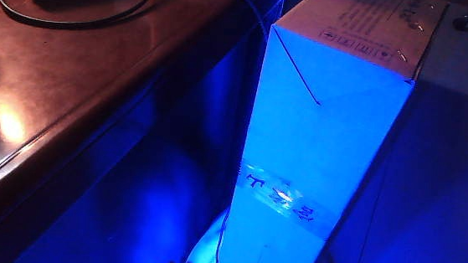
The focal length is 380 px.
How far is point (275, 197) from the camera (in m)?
0.414
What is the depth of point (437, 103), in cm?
159.8
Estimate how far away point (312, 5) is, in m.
0.332
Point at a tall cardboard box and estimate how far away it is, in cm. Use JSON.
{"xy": [341, 68], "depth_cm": 29.2}
